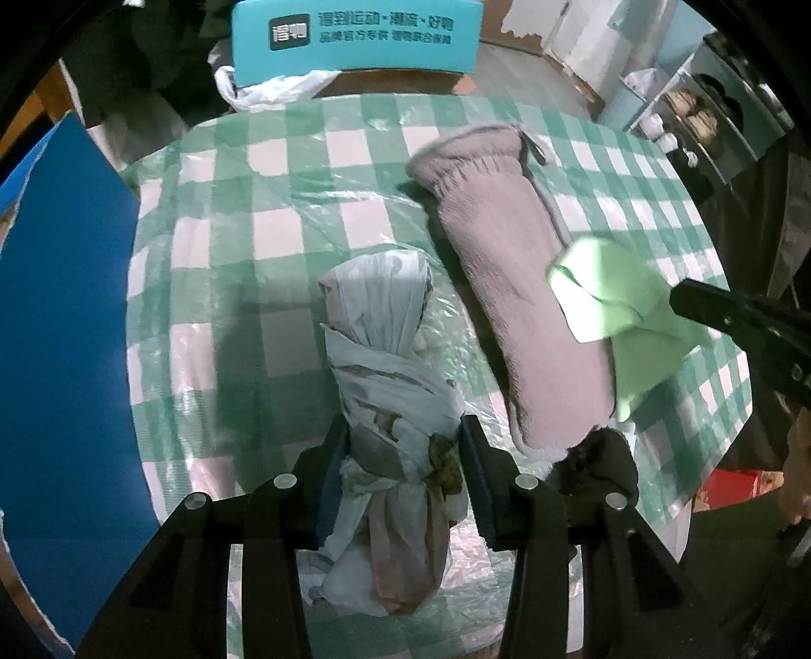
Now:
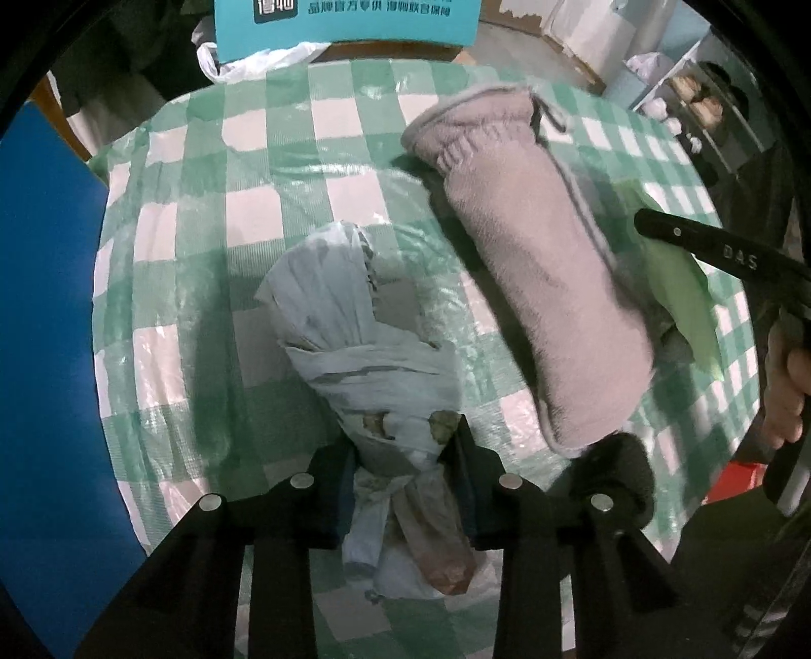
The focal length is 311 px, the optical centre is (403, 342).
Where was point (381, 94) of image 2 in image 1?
[387, 126]
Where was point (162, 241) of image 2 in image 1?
[198, 251]
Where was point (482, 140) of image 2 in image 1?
[472, 171]
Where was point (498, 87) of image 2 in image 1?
[488, 126]
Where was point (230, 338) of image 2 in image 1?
[258, 336]
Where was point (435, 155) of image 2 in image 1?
[432, 183]
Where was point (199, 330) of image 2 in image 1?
[231, 328]
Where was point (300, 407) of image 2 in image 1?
[317, 395]
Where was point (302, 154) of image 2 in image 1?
[319, 181]
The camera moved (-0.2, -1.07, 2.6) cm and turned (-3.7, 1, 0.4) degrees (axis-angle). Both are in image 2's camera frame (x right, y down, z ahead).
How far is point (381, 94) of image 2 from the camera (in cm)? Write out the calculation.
Same point in image 1: (387, 126)
Lens distortion: too large to triangulate
Depth ≈ 16.1 cm
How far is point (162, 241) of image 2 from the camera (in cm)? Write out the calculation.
Same point in image 1: (198, 251)
Lens distortion: too large to triangulate
Depth ≈ 11.7 cm
